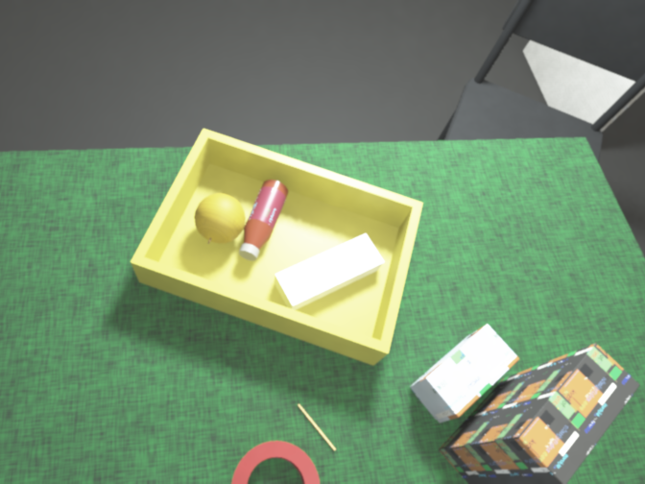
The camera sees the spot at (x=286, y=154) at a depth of 87.5 centimeters.
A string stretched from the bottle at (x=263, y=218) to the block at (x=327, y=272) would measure 13.2 centimeters.
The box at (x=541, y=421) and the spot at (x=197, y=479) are 42.3 centimeters apart.
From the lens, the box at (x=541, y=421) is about 51.5 centimeters away.
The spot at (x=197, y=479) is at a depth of 61.3 centimeters.
